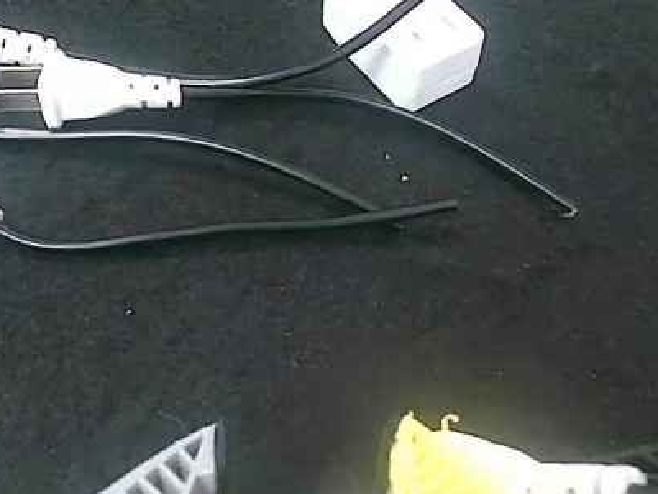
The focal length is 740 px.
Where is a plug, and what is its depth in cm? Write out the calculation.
Position in the image: (66, 91)
Edges: (78, 60), (88, 118)
Span in pixels = sqrt((88 - 78)**2 + (118 - 60)**2) = 59 px
Actual span ~ 1.7 cm
Distance = focal length * actual span / span in pixels = 740 * 1.7 / 59 = 21.3 cm
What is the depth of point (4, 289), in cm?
19.6
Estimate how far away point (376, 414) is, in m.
0.191
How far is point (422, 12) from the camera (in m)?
0.227
